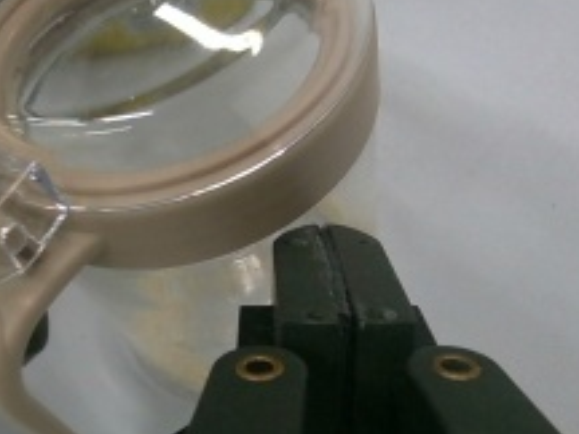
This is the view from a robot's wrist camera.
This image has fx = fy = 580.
From where this photo was taken, how far away is pixel [360, 349] (cm)? Round it. Digits only. Answer: 7
Pick the farther one: pixel [524, 54] or pixel [524, 320]. Answer: pixel [524, 54]
which of pixel [540, 202] and pixel [505, 73] does the camera see from farther away Answer: pixel [505, 73]
